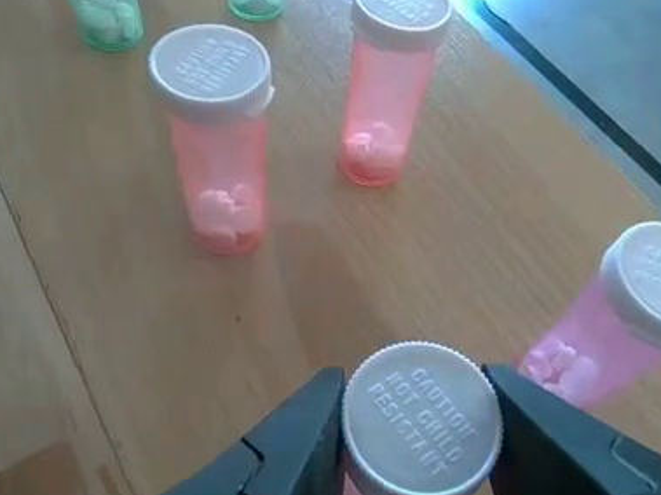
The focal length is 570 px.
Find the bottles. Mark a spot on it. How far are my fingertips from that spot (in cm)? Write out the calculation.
Where the fingertips would meet: pixel (422, 388), depth ≈ 10.9 cm
Bottles: pixel (213, 135), depth ≈ 12.8 cm
Ahead = object depth - fingertip depth = 12.8 - 10.9 = 1.9 cm
Right of the fingertips ≈ -4.6 cm
Down from the fingertips ≈ -5.4 cm
Straight-line distance = sqrt(ahead^2 + right^2 + down^2) = sqrt(1.9^2 + (-4.6)^2 + (-5.4)^2) = 7.3 cm
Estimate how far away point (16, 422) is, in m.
0.28
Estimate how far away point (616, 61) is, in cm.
191.4
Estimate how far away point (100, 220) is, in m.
0.17
